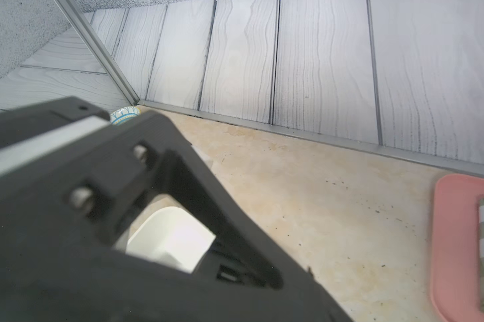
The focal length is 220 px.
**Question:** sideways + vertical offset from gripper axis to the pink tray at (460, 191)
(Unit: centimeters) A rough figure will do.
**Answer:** 35 to the right, then 11 down

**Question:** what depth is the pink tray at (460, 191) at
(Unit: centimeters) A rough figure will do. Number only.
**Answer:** 35

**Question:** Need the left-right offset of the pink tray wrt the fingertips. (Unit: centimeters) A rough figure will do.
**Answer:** 35 to the right

